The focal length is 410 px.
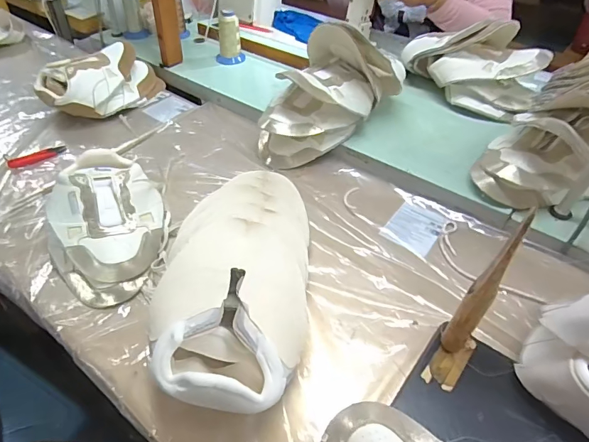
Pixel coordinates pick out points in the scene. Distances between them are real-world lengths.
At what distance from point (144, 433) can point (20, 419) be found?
1.375 feet

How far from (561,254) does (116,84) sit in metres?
0.835

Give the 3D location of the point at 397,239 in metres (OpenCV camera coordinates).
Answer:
(0.153, 0.028, 0.637)

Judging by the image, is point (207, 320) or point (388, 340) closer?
point (207, 320)

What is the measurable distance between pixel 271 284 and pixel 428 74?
0.646m

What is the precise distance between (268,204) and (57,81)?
54.4cm

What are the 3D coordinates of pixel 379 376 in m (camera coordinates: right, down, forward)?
(0.097, 0.178, 0.486)

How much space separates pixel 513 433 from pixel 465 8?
3.030 ft

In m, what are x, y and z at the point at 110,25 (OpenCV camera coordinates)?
(-0.493, -0.523, 1.066)

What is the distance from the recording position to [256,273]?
0.476 meters

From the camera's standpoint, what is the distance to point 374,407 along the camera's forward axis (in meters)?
0.435

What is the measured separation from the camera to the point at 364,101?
0.747m

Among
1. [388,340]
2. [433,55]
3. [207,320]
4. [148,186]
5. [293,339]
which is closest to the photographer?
[207,320]

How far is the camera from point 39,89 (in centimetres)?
75.9

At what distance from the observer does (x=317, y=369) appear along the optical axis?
1.597 ft

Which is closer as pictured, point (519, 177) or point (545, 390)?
point (545, 390)

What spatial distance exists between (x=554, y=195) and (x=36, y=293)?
2.480ft

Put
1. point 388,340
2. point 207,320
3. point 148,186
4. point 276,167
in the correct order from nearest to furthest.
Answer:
point 207,320
point 388,340
point 148,186
point 276,167

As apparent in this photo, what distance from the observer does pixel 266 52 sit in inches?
39.77

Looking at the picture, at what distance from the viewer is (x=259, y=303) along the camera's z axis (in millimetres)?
450

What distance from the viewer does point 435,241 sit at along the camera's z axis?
636 millimetres

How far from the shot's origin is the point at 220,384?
381 mm
